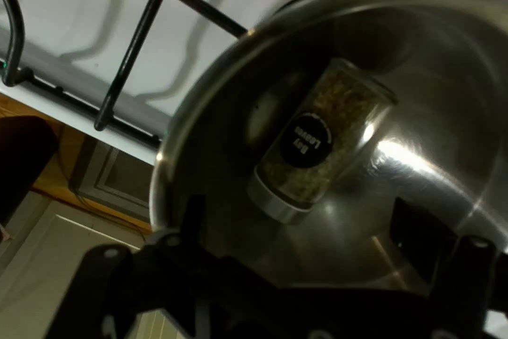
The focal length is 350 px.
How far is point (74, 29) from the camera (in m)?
0.25
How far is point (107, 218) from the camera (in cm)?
178.4
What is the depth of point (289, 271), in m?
0.21
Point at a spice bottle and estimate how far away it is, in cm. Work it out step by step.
Pixel: (343, 108)
Edges: (268, 215), (367, 78)
Size in pixels = sqrt((367 - 268)^2 + (215 - 78)^2) = 169 px
Actual size: about 9.2 cm
Depth = focal length * actual size / size in pixels = 350 * 9.2 / 169 = 19.1 cm
